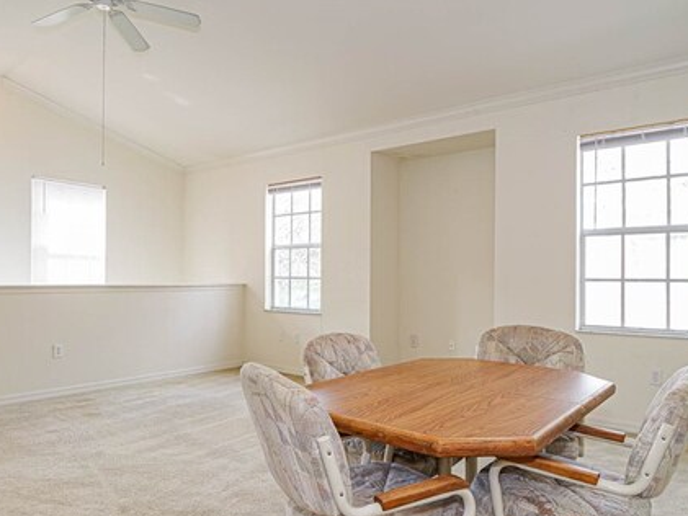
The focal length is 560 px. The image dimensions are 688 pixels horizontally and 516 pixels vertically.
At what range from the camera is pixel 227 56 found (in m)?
4.62

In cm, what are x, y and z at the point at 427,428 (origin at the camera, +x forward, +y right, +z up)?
(157, 23, -48)

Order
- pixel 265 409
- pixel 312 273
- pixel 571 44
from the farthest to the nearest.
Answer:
1. pixel 312 273
2. pixel 571 44
3. pixel 265 409

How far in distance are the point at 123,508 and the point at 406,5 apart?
11.0 feet

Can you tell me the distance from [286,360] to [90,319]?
212 cm

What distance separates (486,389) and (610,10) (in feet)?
8.73

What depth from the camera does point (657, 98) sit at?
4.00 metres

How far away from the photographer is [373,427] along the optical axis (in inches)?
63.4

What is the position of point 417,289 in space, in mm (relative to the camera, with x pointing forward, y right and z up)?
(5732, 740, -328)

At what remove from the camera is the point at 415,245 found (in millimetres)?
5761

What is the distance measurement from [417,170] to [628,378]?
2756 millimetres

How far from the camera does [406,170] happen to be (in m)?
5.85

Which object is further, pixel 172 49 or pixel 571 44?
pixel 172 49

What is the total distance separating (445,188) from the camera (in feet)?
18.2

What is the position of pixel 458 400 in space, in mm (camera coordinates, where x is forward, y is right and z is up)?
(1929, 390, -491)

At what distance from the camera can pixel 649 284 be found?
405cm

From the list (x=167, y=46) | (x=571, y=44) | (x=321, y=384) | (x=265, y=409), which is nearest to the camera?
(x=265, y=409)

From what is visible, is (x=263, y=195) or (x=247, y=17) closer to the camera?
(x=247, y=17)

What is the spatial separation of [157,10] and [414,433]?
281 centimetres

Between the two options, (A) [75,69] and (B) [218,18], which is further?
(A) [75,69]

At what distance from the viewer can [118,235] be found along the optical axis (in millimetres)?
6642

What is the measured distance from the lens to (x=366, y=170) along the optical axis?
5.59 m

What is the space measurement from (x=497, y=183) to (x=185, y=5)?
274 cm
